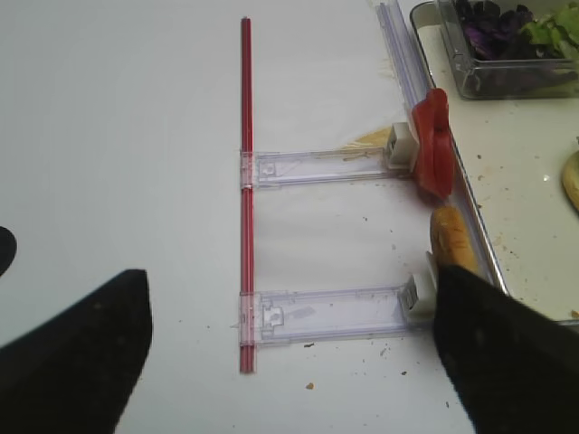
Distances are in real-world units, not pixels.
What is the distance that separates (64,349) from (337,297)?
0.905ft

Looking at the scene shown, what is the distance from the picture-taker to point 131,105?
0.458 meters

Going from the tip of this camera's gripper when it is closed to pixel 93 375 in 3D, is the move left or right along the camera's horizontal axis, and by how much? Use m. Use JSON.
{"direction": "left", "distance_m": 0.041}

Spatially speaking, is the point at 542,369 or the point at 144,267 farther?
the point at 144,267

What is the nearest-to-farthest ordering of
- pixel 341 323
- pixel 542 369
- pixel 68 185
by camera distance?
pixel 542 369
pixel 341 323
pixel 68 185

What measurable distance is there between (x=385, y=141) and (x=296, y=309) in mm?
185

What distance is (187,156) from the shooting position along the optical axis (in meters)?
0.420

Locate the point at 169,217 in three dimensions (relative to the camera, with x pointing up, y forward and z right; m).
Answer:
(-0.018, 0.384, -0.104)

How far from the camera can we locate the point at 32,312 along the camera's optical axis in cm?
34.2

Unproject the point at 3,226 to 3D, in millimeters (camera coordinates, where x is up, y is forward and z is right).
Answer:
(-26, 384, -247)

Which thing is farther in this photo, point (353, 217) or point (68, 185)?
point (68, 185)

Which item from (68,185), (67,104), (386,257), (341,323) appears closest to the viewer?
(341,323)

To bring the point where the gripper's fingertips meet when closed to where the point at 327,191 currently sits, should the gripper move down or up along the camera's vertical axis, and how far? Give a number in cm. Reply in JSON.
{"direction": "up", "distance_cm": 3.2}

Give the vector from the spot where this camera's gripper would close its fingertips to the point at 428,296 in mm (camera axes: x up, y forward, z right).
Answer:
(-37, 169, 89)

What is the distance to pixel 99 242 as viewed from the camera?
1.221ft

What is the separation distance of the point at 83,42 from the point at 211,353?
0.395m

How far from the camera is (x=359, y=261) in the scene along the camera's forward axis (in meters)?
0.354

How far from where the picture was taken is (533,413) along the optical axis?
76 millimetres

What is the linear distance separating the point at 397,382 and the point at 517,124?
271 millimetres

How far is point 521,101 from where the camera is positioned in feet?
1.451

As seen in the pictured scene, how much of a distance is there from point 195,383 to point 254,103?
10.63 inches

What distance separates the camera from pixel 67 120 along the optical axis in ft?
1.475

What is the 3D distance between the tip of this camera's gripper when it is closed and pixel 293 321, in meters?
0.219

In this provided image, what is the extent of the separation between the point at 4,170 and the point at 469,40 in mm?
460

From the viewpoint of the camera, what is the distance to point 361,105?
0.449 meters

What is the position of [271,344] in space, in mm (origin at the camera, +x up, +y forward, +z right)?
(-108, 322, -13)

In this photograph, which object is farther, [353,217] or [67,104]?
[67,104]
